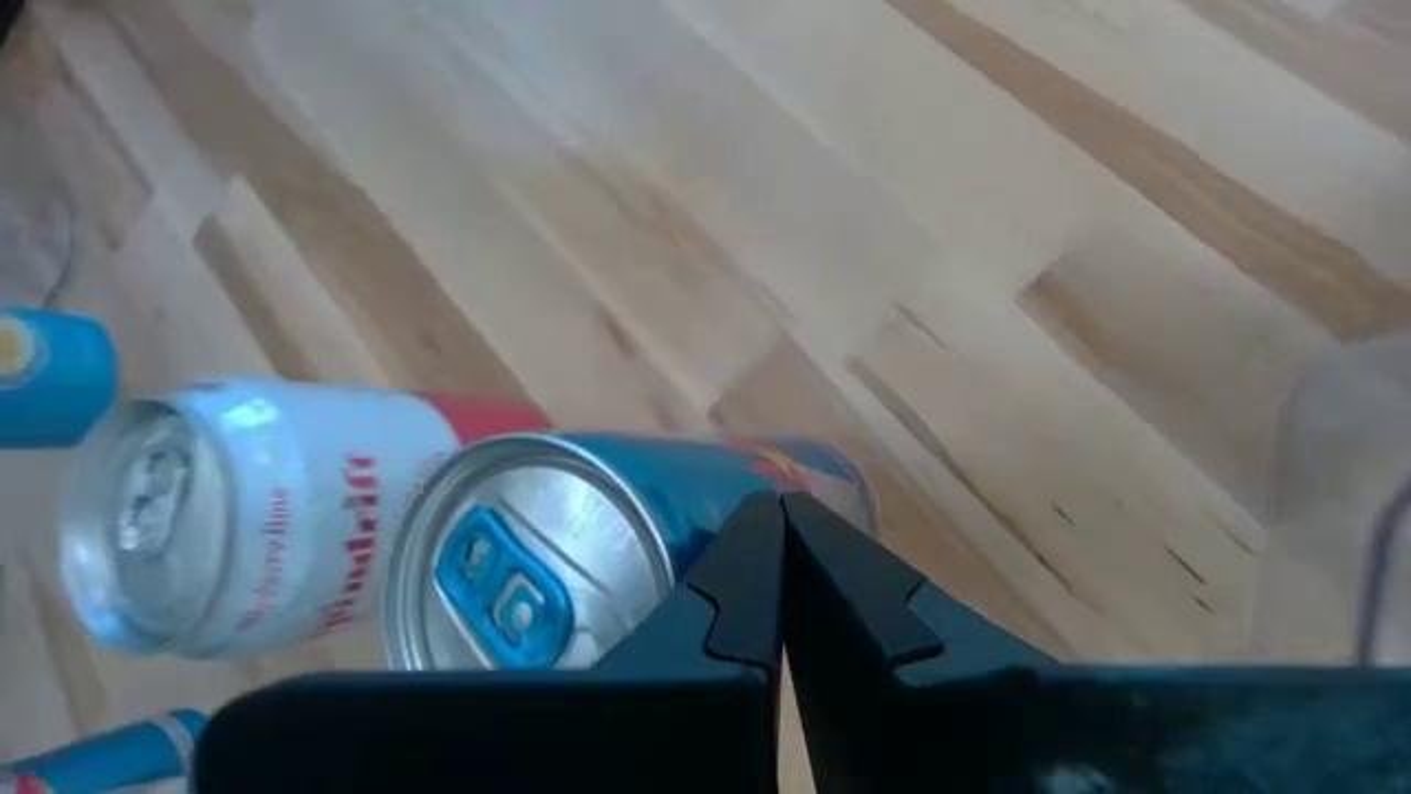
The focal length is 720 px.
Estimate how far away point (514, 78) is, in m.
0.275
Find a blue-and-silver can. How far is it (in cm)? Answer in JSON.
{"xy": [56, 345], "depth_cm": 32.3}
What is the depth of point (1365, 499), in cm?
17.2
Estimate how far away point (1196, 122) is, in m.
0.190
